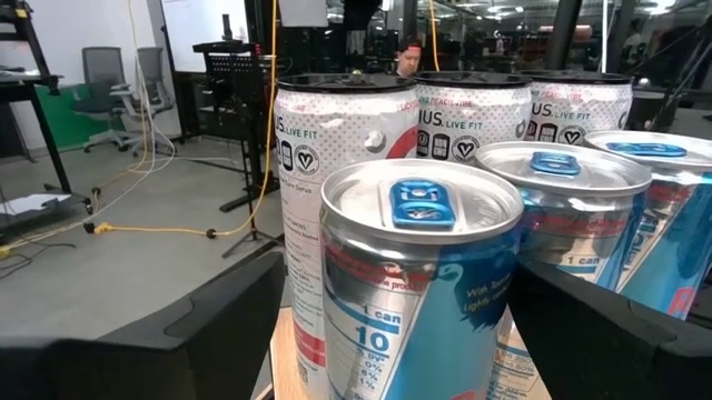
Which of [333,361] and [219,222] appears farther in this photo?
[219,222]

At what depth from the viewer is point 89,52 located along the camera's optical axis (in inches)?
139.24

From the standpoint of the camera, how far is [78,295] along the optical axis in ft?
5.843

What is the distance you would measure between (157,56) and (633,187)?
4.509 meters

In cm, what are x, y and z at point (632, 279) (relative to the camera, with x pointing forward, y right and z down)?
(13.4, 10.3, 2.9)

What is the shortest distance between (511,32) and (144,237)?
3336 millimetres

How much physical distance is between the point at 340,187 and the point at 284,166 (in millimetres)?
44

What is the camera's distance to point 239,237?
2326 millimetres

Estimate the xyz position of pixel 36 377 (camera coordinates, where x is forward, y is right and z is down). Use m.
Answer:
(0.036, -0.033, 0.018)

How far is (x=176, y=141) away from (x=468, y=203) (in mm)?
4614

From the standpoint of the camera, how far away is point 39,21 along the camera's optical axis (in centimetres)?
329.2

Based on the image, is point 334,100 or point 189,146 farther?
point 189,146

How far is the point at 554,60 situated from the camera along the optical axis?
85.4 cm

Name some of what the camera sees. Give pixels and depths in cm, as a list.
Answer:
- blue can [421, 291]: 7.9 cm

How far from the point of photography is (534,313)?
0.090 m

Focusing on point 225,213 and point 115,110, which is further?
point 115,110

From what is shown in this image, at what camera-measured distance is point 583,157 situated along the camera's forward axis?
0.127 meters

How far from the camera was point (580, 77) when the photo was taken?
164 mm
